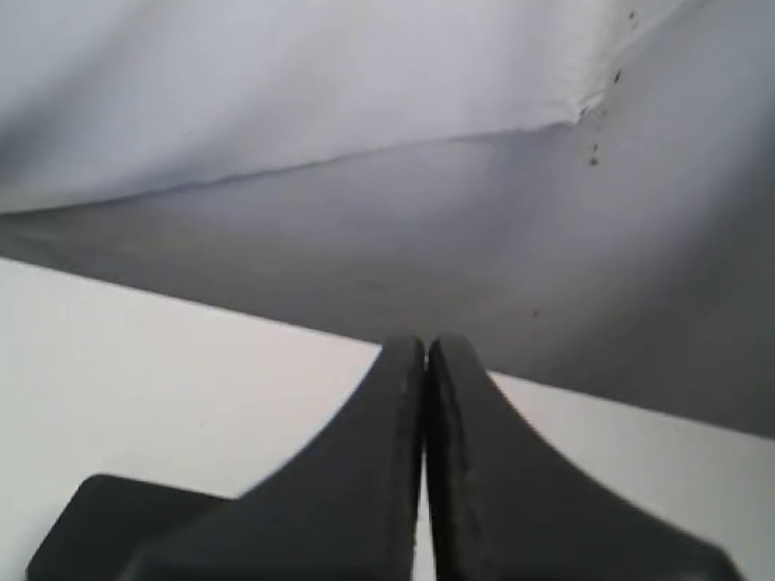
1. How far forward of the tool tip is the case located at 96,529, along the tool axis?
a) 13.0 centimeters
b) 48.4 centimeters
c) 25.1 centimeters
c
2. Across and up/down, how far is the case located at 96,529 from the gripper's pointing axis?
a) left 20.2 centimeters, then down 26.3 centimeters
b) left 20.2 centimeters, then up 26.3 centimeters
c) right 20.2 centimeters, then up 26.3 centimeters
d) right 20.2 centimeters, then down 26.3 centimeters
a
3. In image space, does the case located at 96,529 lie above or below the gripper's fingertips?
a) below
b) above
a
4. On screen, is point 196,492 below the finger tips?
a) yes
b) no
a
